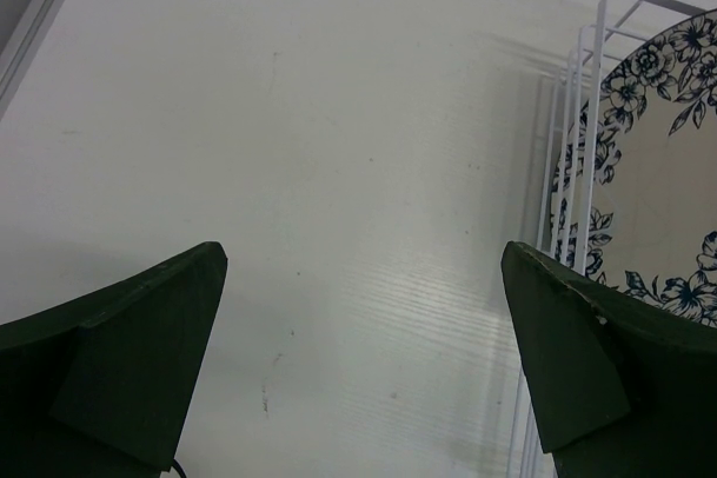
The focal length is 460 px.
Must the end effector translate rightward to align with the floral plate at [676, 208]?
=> yes
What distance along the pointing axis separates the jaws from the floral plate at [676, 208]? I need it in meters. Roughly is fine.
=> 0.10 m
